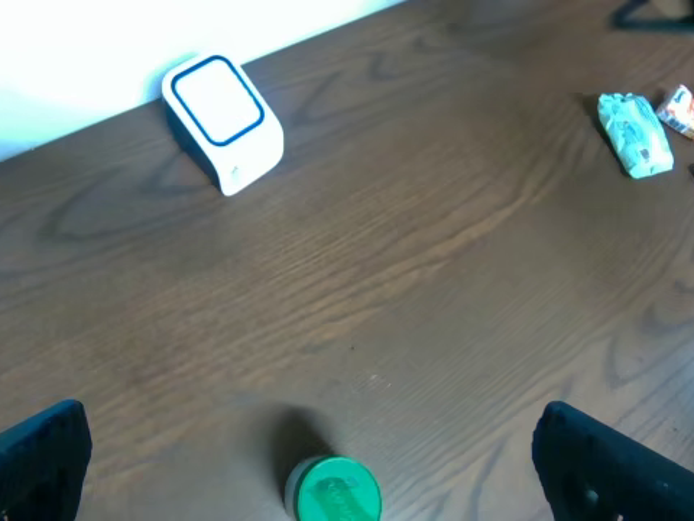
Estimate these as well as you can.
fingers -> the green-lidded jar: lateral, vertical, depth? Answer: Right by 0.018 metres / down by 0.239 metres / forward by 0.175 metres.
What is the separation between the fingertips and the white barcode scanner? Answer: About 0.431 metres.
